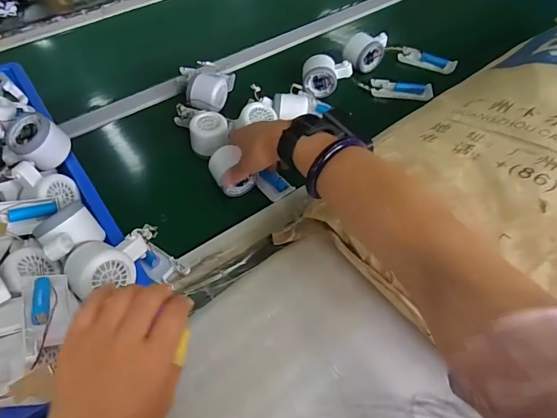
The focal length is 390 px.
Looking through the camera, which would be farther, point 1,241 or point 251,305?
point 251,305

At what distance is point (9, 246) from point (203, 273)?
21.8 centimetres

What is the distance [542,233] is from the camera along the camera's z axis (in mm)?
387

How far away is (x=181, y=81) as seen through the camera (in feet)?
2.32

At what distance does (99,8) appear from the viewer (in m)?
0.86

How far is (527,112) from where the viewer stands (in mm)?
492

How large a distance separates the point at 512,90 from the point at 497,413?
17.28 inches

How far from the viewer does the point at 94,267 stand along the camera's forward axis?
0.35 metres

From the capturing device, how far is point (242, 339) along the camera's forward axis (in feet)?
1.47

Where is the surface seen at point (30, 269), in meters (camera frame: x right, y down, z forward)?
(-0.242, 0.059, 0.354)

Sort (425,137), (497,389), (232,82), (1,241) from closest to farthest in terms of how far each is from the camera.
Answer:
1. (497,389)
2. (1,241)
3. (425,137)
4. (232,82)

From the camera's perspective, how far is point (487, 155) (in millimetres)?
458

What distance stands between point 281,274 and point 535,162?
0.961 ft

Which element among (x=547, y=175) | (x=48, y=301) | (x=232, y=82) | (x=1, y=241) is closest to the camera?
(x=48, y=301)

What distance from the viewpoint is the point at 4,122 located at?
0.46m

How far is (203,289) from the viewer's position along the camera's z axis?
466 mm

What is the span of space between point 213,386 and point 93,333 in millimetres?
202

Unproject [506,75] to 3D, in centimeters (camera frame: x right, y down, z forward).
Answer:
(30.1, -18.0, 56.9)

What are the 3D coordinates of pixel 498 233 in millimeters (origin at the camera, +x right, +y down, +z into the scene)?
(202, 23, 393)

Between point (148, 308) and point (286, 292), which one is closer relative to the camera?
point (148, 308)

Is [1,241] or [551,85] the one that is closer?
[1,241]

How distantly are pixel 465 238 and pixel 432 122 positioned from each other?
0.19 metres

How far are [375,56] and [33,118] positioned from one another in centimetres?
59.2
